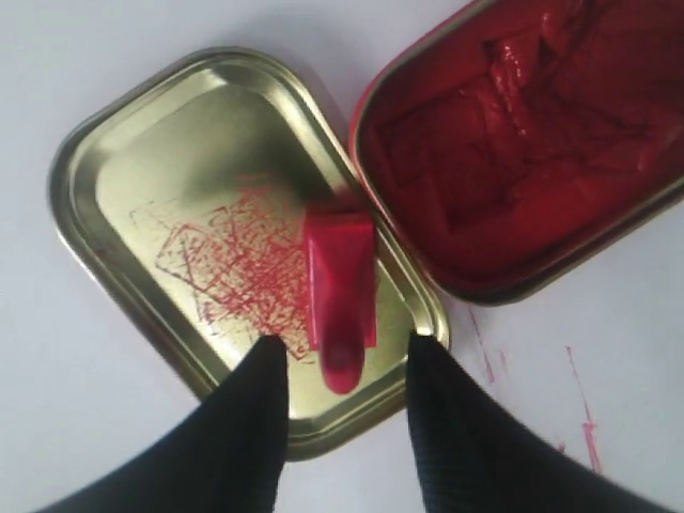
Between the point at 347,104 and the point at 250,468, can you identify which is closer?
the point at 250,468

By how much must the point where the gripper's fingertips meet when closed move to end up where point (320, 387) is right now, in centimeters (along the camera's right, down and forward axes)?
(-0.9, 2.4, 7.1)

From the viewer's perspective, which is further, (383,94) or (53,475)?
(53,475)

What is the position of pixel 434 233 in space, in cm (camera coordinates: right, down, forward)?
(2.9, 0.0, 16.4)

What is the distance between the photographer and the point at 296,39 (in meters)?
0.16

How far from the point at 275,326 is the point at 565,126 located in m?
0.12

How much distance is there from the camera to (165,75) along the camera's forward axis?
15.6 centimetres

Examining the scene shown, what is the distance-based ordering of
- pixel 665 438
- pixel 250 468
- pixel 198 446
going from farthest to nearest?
pixel 665 438 → pixel 250 468 → pixel 198 446

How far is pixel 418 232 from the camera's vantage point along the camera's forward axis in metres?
0.16

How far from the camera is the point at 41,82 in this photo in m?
0.16

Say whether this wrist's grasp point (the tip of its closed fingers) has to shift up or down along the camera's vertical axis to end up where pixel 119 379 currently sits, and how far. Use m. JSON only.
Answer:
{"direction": "down", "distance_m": 0.020}

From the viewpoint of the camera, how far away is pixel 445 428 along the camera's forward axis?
103 millimetres

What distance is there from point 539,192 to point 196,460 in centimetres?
13.7

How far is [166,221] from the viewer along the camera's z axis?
0.17 metres

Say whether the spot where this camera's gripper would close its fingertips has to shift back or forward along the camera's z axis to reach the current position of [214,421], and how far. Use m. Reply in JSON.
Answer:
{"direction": "back", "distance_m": 0.039}

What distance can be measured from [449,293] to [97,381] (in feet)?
0.41

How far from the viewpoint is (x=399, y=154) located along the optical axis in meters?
0.16

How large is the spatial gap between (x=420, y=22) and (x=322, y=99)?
0.124ft

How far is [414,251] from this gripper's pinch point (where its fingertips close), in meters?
0.05

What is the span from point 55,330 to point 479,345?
5.83 inches

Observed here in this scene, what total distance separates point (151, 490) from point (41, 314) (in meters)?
0.14

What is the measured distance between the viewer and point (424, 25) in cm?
16.2

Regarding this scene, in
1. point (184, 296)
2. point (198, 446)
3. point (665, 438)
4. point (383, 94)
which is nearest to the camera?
point (198, 446)

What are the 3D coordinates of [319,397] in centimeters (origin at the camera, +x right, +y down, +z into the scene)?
(-0.8, 6.0, 19.1)

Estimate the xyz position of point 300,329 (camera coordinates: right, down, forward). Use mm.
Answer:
(-14, 34, 184)

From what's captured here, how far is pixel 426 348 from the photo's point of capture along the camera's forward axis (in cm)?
11.3

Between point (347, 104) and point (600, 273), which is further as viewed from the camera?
point (600, 273)
